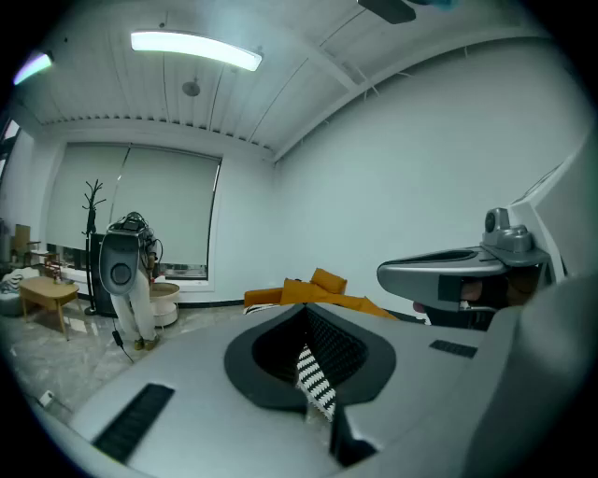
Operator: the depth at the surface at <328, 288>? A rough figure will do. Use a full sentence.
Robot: In camera coordinates, the surface at <328, 288> has a depth of 4 ft.
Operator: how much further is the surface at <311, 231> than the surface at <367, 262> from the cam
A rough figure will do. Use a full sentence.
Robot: From the viewpoint, the surface at <311, 231> is farther than the surface at <367, 262> by approximately 2 ft.
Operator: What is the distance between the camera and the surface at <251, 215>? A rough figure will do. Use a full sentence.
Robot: The distance from the camera to the surface at <251, 215> is 8 ft.
